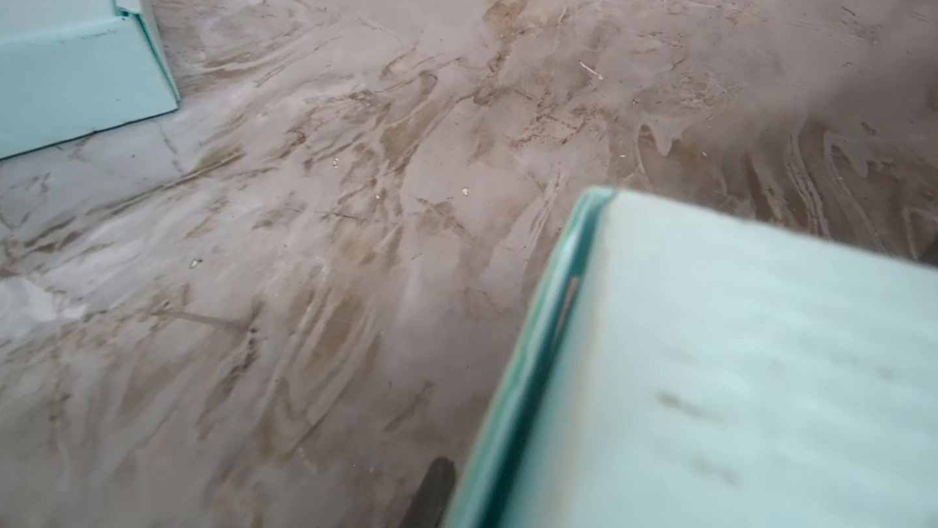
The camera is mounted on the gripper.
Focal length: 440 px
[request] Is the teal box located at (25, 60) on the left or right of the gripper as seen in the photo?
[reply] left
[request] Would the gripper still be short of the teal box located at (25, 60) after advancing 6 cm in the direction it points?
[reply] Yes.
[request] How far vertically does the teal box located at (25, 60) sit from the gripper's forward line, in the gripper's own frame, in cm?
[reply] 6.7 up
